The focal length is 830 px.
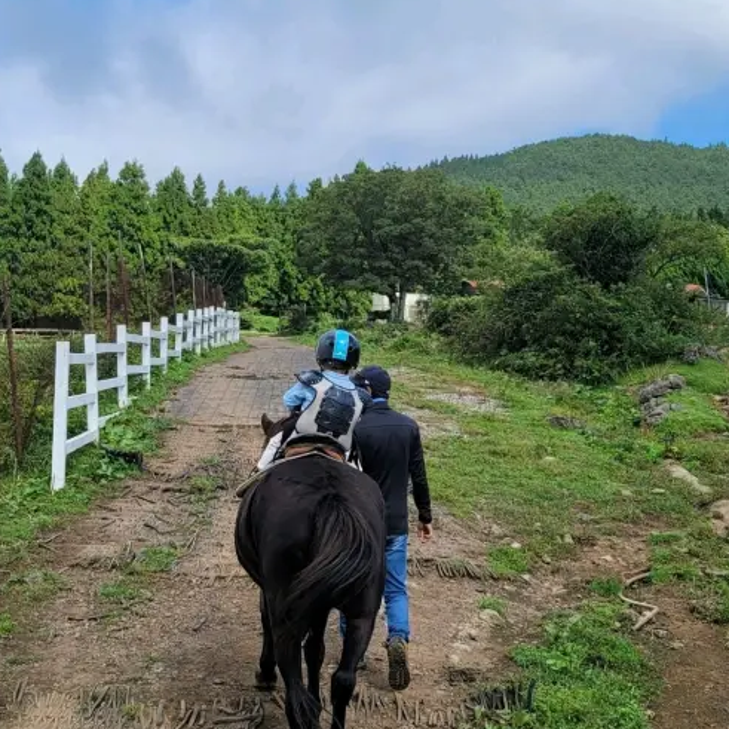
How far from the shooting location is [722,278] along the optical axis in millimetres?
49547

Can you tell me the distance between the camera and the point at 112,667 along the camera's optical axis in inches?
170

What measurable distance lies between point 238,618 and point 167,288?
2040cm

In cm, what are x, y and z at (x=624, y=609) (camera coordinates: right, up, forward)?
(177, -168, 573)

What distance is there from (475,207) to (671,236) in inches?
671

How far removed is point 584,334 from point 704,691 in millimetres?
14592

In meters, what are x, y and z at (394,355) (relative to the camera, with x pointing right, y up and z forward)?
(0.82, 0.25, 23.38)

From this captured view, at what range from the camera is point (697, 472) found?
32.9 ft

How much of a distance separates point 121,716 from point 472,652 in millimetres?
2089

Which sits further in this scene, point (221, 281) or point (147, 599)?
point (221, 281)

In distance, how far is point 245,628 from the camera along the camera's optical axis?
4.97 m

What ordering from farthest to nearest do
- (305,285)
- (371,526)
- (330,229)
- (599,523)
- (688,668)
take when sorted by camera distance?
(305,285) → (330,229) → (599,523) → (688,668) → (371,526)

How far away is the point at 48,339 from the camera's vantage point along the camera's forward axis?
1025 cm

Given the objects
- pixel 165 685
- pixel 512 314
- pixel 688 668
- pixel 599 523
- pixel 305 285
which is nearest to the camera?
pixel 165 685

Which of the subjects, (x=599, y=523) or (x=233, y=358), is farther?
(x=233, y=358)

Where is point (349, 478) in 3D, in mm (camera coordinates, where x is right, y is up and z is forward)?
(-66, -500, 3621)

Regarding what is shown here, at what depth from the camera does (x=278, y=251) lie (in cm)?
4873

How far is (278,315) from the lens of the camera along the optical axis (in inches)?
1927

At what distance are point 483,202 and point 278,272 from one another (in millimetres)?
14317

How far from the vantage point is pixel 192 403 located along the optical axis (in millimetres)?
12402

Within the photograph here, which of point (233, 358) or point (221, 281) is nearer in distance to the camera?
point (233, 358)

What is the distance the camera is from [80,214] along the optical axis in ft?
138

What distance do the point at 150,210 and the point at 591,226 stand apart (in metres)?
31.2
